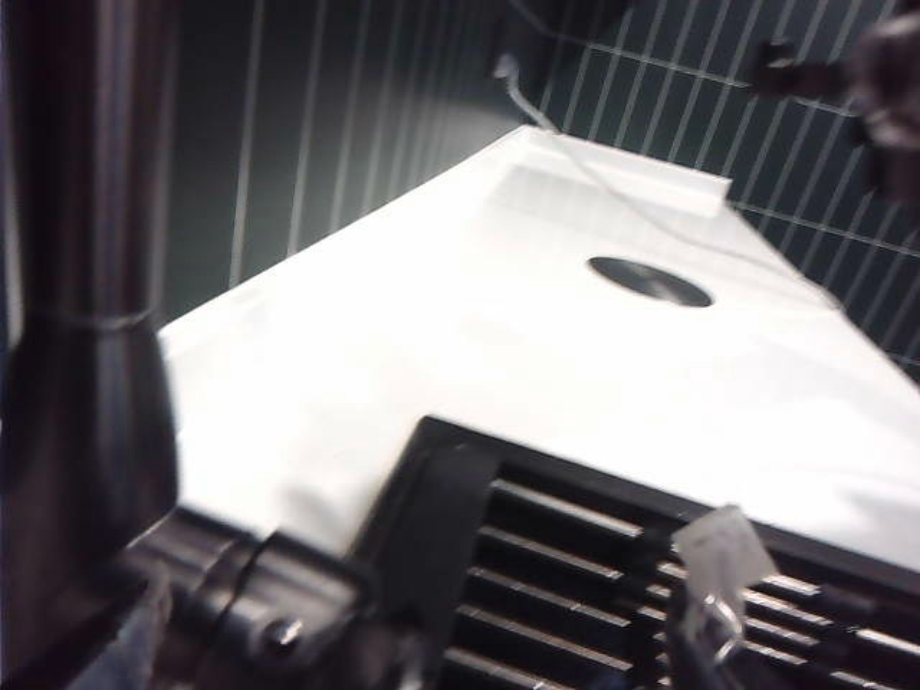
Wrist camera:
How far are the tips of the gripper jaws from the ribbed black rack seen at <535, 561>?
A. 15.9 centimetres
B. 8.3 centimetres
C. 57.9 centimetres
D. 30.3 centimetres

D. 30.3 centimetres

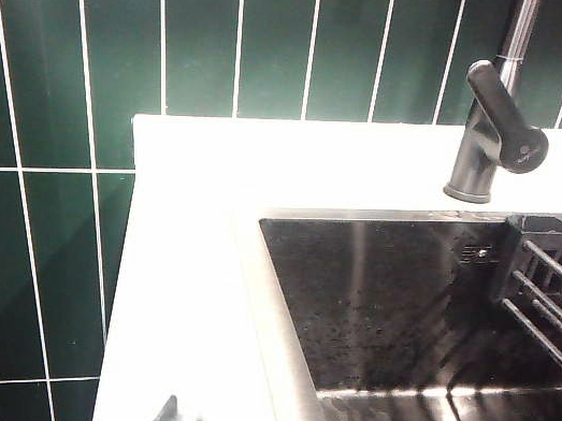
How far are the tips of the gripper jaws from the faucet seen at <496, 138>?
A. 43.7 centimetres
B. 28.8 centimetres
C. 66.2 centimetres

A. 43.7 centimetres

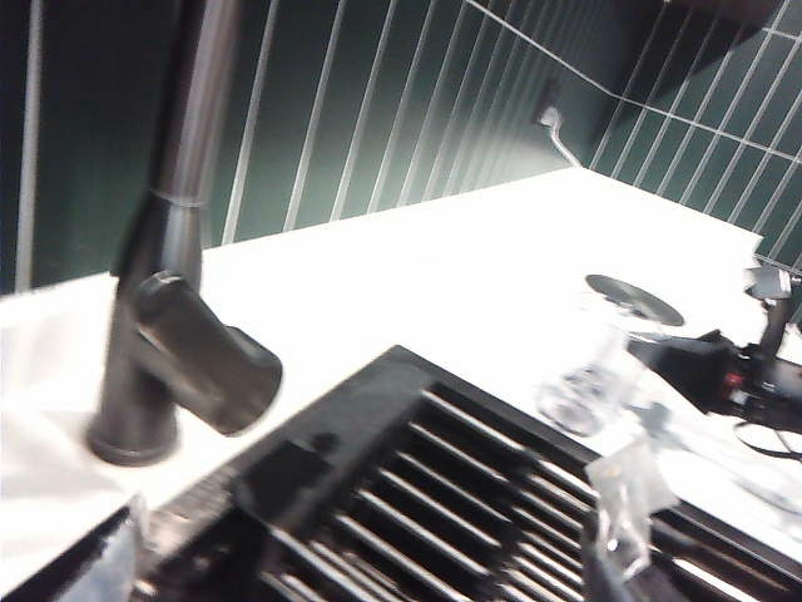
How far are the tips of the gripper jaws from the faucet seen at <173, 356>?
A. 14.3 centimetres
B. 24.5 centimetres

A. 14.3 centimetres

